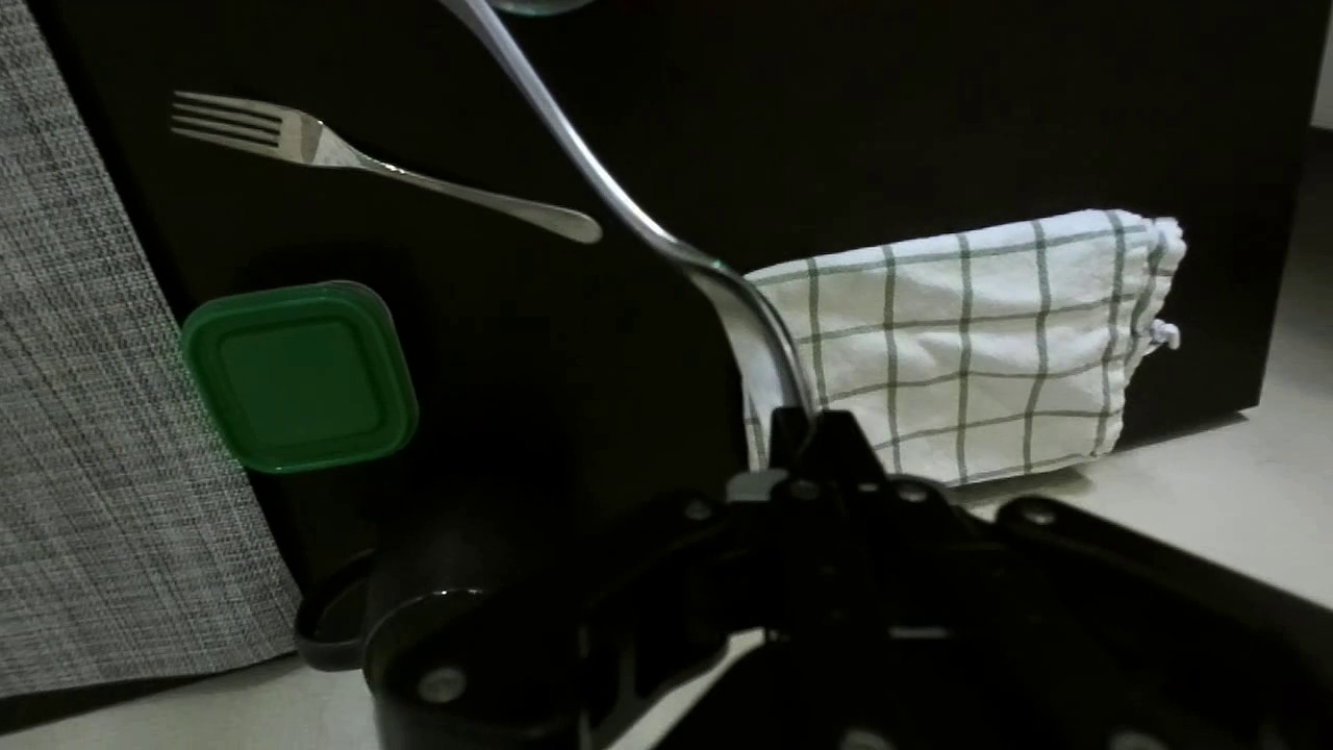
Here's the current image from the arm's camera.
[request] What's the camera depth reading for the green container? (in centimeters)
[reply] 34.1
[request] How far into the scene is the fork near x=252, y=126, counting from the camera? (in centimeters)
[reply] 32.4
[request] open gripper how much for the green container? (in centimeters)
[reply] 8.9
